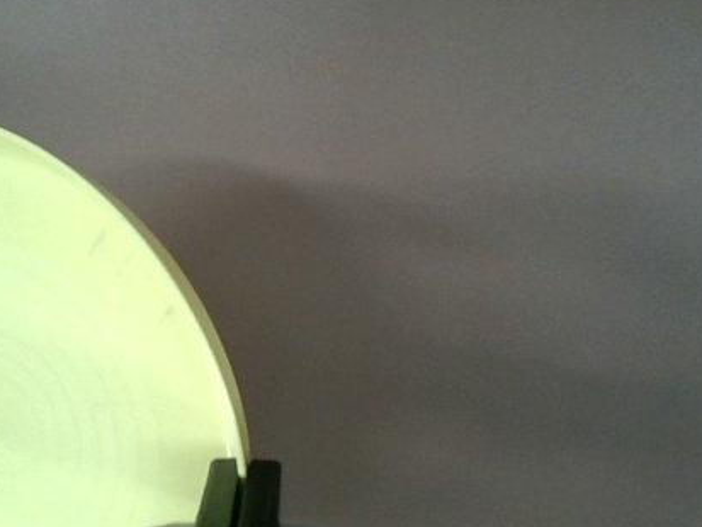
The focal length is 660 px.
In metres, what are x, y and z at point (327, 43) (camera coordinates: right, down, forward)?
(-0.011, -0.100, 0.299)

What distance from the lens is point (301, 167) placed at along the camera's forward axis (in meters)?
0.312

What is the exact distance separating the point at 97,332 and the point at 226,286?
0.155 m

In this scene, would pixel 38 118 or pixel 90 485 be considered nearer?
pixel 90 485

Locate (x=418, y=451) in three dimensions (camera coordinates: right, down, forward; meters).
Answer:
(0.035, 0.098, 0.346)

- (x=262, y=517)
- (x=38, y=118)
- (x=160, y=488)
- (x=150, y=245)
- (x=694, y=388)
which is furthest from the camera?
(x=694, y=388)

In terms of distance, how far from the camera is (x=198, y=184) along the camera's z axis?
1.028 ft

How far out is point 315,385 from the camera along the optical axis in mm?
338

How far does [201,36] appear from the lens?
29.8cm

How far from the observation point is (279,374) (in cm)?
33.6

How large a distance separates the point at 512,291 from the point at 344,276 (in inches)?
3.21

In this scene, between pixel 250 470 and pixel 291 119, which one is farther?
pixel 291 119

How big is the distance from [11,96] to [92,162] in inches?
1.98

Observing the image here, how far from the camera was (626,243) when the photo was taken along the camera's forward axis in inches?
12.62

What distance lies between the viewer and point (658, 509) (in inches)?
13.91

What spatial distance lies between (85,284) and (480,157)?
7.90 inches

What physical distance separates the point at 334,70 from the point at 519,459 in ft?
0.711

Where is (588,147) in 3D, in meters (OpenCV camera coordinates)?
(0.108, -0.053, 0.310)

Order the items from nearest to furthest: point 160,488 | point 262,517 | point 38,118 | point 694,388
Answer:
point 262,517 → point 160,488 → point 38,118 → point 694,388

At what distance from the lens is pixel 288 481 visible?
1.152ft

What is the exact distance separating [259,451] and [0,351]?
191 millimetres

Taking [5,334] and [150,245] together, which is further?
[5,334]

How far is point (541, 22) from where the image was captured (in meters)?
0.297
